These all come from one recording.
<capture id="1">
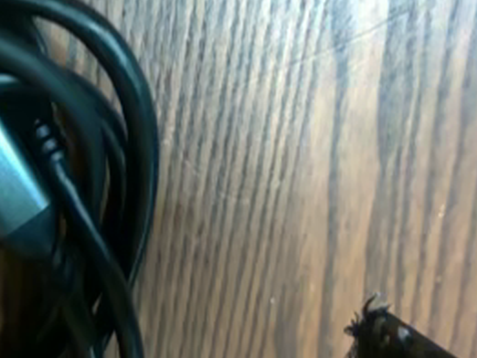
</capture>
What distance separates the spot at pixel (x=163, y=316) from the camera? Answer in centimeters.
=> 13.0 centimetres
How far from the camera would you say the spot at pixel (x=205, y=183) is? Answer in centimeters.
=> 12.1 centimetres
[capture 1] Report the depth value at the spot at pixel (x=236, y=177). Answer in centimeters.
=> 12.4 centimetres
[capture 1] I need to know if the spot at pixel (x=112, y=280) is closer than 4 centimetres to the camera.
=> no
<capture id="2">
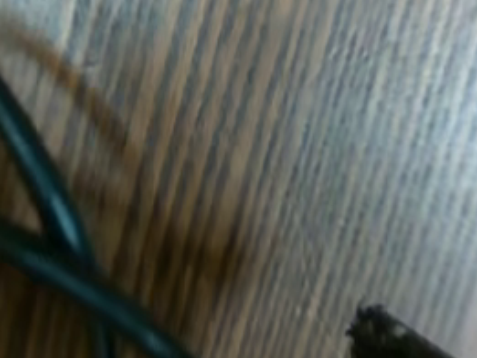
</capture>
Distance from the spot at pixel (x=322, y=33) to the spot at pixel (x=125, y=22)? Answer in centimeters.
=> 3.8 centimetres
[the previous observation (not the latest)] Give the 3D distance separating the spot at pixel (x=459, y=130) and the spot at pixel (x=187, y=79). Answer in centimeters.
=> 7.3 centimetres
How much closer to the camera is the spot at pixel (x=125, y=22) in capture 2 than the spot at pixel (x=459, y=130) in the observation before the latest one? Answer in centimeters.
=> 3.7 centimetres
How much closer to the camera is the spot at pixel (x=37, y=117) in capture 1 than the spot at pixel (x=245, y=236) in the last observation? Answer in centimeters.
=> 4.1 centimetres
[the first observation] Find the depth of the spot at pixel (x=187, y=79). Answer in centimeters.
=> 11.0 centimetres
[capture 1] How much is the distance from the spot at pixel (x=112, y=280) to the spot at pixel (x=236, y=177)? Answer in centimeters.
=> 3.6 centimetres
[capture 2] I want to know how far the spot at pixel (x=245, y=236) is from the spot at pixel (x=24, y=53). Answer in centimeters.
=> 5.8 centimetres
